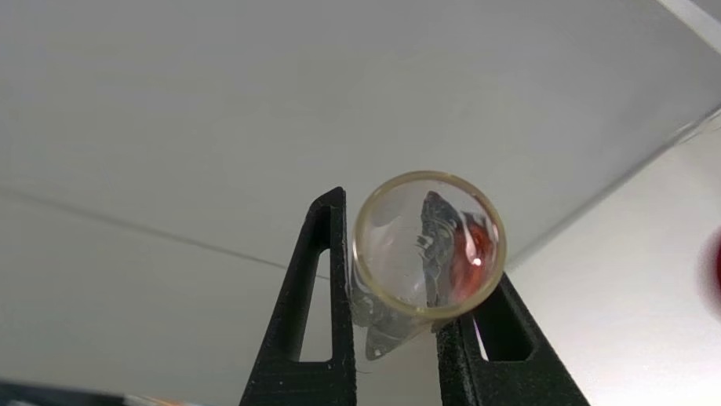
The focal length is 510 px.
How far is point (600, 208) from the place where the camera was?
0.522m

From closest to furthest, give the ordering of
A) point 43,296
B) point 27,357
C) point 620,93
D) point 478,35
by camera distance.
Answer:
point 478,35, point 620,93, point 43,296, point 27,357

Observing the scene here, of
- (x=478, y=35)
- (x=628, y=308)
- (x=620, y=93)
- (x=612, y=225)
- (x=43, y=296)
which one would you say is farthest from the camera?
(x=43, y=296)

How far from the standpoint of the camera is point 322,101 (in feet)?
1.354

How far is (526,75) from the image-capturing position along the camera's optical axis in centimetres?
41.1

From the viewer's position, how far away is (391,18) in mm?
365

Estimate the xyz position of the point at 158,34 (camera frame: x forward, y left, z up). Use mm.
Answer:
(356, 143, 118)

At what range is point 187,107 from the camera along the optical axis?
40.4cm

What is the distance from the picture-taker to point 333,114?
42.2 cm

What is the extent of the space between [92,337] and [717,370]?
27.12 inches

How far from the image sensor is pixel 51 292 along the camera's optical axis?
57.0 cm

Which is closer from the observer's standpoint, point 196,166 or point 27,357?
point 196,166

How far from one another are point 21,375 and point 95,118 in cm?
54.4

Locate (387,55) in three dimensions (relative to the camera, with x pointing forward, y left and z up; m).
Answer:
(0.386, -0.020, 0.111)

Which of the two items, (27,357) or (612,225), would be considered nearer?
(612,225)

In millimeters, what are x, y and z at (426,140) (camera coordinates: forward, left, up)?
(454, -58, 55)

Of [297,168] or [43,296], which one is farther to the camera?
[43,296]

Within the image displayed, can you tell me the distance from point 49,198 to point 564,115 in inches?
18.59

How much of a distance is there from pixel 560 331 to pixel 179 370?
55.1 cm

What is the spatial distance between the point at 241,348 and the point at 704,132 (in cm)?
60.2

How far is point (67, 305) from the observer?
23.33 inches

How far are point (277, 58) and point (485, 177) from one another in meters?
0.232

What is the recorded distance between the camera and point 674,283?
436 millimetres
